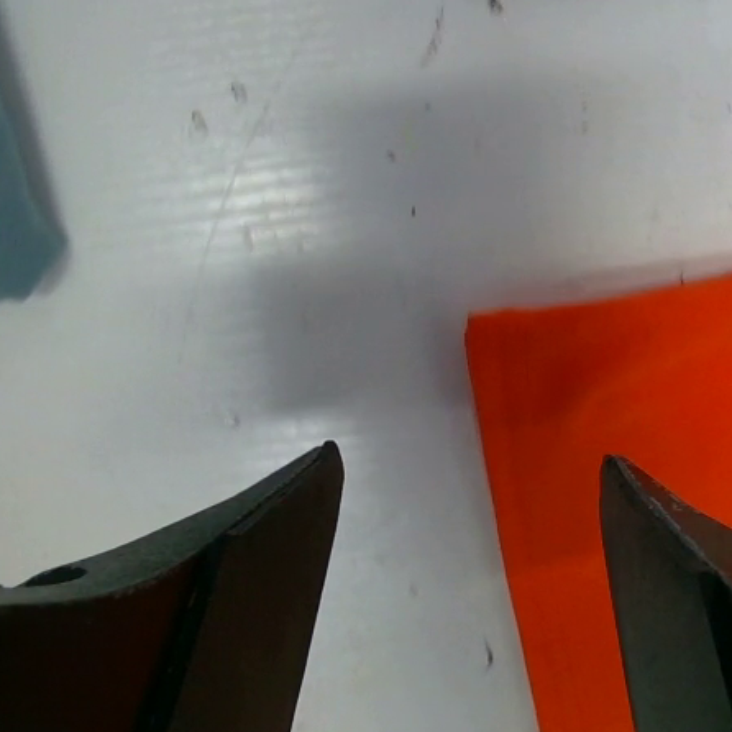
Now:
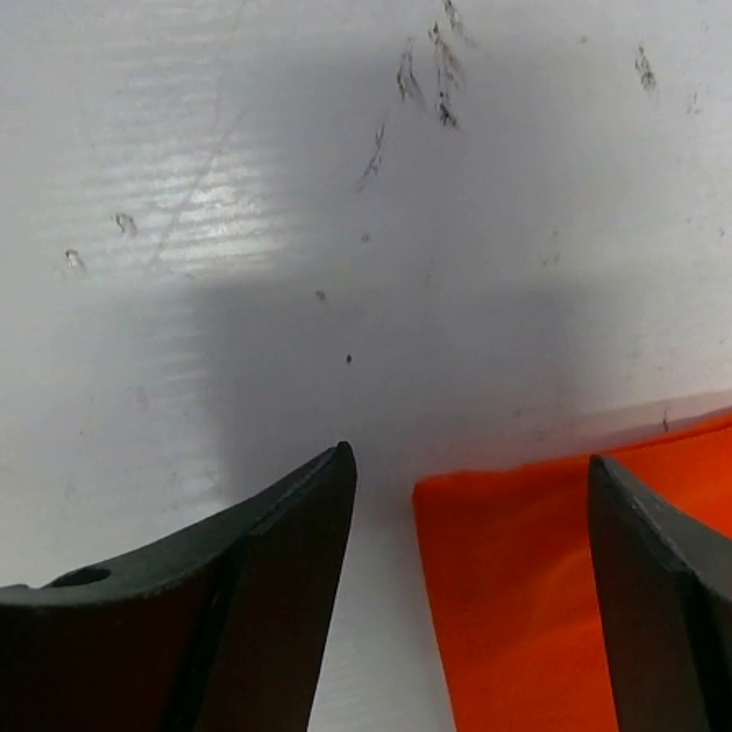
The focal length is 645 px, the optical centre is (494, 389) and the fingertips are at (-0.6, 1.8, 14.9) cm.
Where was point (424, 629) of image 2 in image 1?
[474, 447]
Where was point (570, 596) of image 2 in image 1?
[601, 430]
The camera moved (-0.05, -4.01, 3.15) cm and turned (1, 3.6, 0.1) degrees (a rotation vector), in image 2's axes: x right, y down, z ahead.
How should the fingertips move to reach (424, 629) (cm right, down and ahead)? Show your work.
Same point in image 1: (474, 447)
Lens distortion: small
Corrected for the turn = (474, 447) rotated by (-1, -3.6, -0.1) degrees = (433, 459)
Shift in y = 459 - 629 = -170 px
Pixels from centre = 459 - 389 = 70 px
Depth = (focal length * move down - pixels from centre * move ahead) / shift = (645 * (-4.01) - 70 * 3.15) / (-170) = (-2586.45 - 220.5) / (-170) = -2806.95 / (-170) = 16.5 cm
Right of the camera = (x - centre x) * depth / focal length = (424 - 494) * 16.5 / 645 = -1.8 cm
Down from the camera = (y - centre y) * depth / focal length = (629 - 389) * 16.5 / 645 = 6.1 cm
From the fingertips = (right, down, depth) - fingertips = (-1.8, 6.1, 16.5) - (-0.6, 1.8, 14.9) = (-1.2, 4.3, 1.6) cm
Would closing now pinch that exact spot? no
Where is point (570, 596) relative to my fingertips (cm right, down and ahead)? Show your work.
Same point in image 1: (601, 430)
Lens distortion: small
Corrected for the turn = (601, 430) rotated by (-1, -3.6, -0.1) degrees = (560, 441)
Shift in y = 441 - 596 = -155 px
Pixels from centre = 441 - 389 = 52 px
Depth = (focal length * move down - pixels from centre * move ahead) / shift = (645 * (-4.01) - 52 * 3.15) / (-155) = (-2586.45 - 163.8) / (-155) = -2750.25 / (-155) = 17.7 cm
Right of the camera = (x - centre x) * depth / focal length = (570 - 494) * 17.7 / 645 = 2.1 cm
Down from the camera = (y - centre y) * depth / focal length = (596 - 389) * 17.7 / 645 = 5.7 cm
From the fingertips = (right, down, depth) - fingertips = (2.1, 5.7, 17.7) - (-0.6, 1.8, 14.9) = (2.7, 3.9, 2.8) cm
Would closing now pinch that exact spot? no
